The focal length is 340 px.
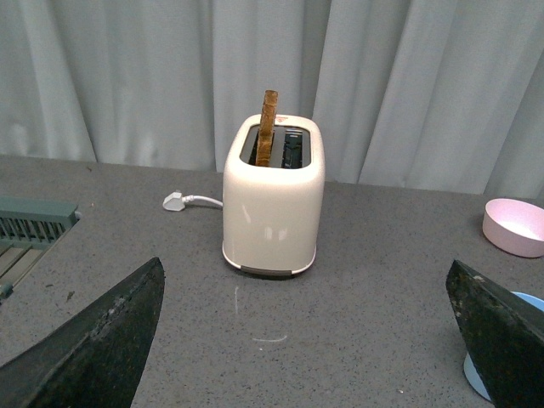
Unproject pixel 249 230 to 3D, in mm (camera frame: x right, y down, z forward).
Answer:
(-28, 28, 436)

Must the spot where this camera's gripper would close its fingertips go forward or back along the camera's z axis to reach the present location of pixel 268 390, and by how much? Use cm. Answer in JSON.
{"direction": "forward", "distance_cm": 25.0}

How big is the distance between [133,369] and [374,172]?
676 millimetres

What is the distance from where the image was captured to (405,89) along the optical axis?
1.970ft

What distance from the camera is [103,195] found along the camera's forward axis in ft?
2.115

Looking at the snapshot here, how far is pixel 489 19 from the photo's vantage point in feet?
1.774

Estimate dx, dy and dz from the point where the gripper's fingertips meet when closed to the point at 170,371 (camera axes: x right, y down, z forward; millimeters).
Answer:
(-119, 156, 259)

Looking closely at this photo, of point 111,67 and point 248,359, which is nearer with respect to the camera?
point 248,359

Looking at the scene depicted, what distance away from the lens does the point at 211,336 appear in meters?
0.401

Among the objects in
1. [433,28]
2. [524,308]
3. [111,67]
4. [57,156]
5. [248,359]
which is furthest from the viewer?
[57,156]

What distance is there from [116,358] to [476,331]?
0.290ft

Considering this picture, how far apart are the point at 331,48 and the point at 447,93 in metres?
0.230

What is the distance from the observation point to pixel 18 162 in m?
0.737

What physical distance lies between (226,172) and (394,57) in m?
0.386

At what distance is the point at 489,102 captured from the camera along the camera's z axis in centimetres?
61.0

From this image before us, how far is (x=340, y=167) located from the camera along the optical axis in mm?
710

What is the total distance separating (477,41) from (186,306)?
0.620m

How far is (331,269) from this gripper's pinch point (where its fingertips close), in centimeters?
41.6

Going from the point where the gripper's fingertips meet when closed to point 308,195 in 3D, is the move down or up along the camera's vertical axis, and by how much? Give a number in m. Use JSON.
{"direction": "up", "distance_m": 0.034}

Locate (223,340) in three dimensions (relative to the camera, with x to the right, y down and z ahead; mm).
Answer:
(-56, 154, 397)

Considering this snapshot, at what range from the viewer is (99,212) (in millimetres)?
597

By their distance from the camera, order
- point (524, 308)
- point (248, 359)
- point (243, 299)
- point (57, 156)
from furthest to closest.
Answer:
1. point (57, 156)
2. point (243, 299)
3. point (248, 359)
4. point (524, 308)

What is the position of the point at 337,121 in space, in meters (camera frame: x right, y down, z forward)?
(0.125, -0.169, 0.649)

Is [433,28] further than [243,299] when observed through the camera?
Yes

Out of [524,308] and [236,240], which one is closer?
[524,308]

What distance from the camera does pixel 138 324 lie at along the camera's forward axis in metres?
0.083

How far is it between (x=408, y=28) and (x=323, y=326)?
481mm
